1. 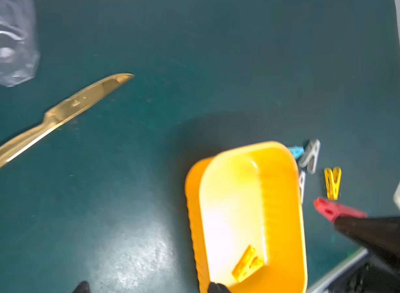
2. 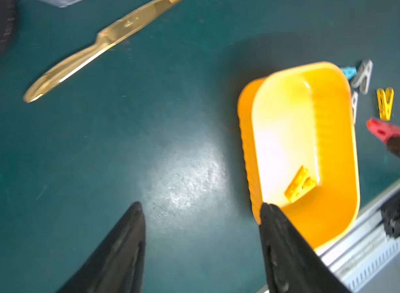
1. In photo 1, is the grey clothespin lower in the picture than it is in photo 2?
yes
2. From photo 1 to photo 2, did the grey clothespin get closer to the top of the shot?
yes
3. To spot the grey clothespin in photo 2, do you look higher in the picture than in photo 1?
yes
